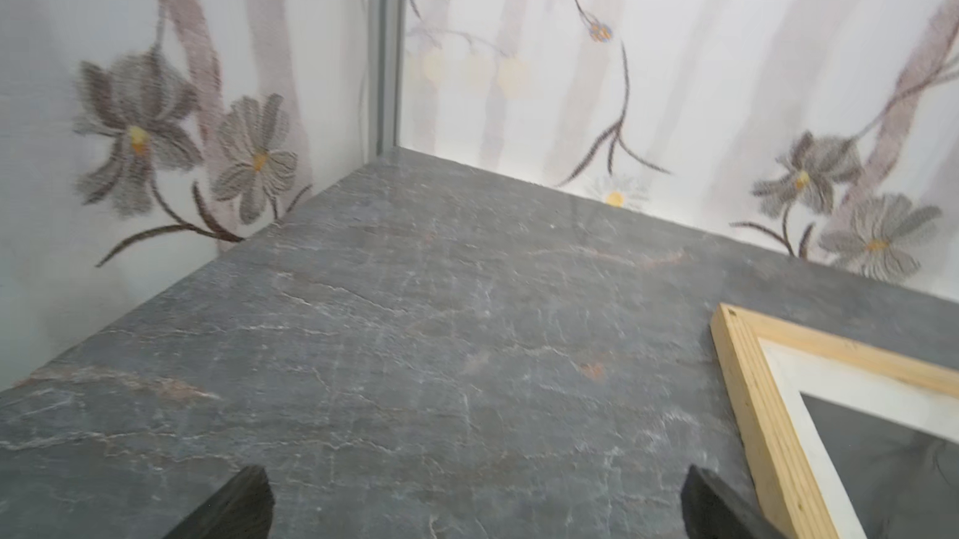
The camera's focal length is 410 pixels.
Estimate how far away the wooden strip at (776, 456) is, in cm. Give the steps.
Actual size ≈ 2.8 cm
Opposite edges: (750, 468), (801, 447)
Size in the image = √((801 - 750)² + (468 - 447)²) = 55 px
Distance from the camera = focal length × actual size / size in the image = 410 × 2.8 / 55 = 20.9 cm
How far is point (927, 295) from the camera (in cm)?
41.6
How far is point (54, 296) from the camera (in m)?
0.252
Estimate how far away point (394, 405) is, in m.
0.228
